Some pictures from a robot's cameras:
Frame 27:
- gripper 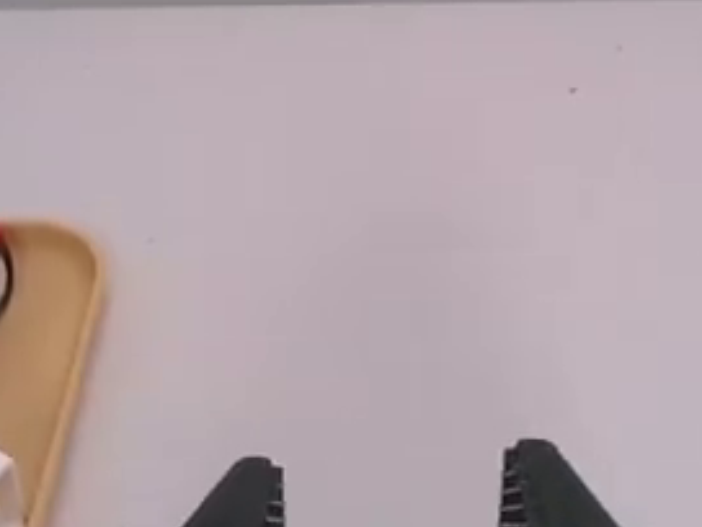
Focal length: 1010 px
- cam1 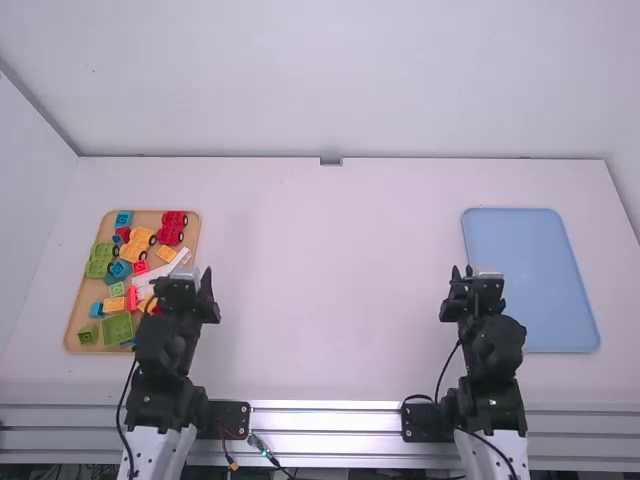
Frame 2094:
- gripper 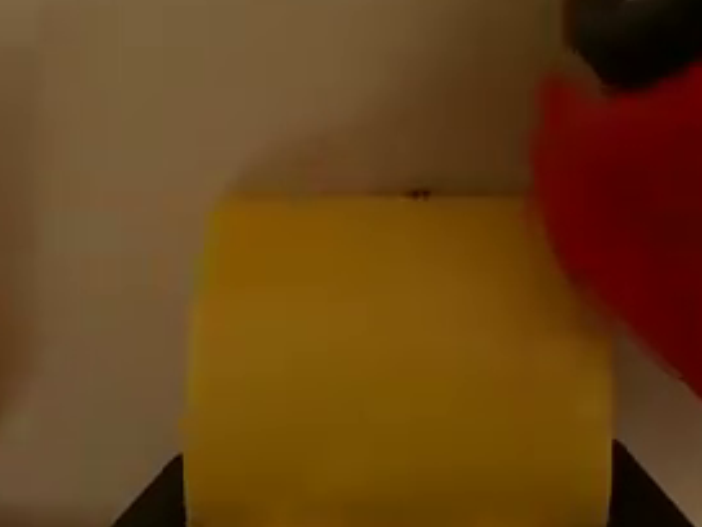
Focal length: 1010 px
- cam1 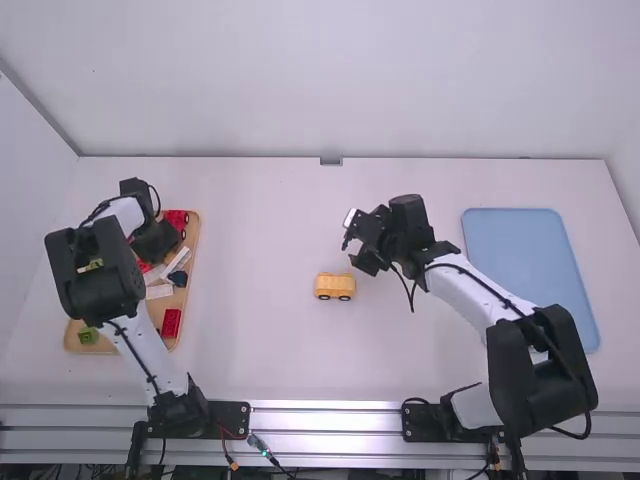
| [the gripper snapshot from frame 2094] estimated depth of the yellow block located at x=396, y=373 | 2.9 inches |
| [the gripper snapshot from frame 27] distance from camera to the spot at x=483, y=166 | 17.6 inches |
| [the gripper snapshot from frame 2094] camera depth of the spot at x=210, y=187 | 3.5 inches |
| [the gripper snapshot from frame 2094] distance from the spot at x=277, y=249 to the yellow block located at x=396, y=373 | 0.6 inches |
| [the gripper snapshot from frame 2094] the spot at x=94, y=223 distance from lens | 3.6 inches |
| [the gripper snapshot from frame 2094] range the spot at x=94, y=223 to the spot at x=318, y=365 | 1.2 inches |
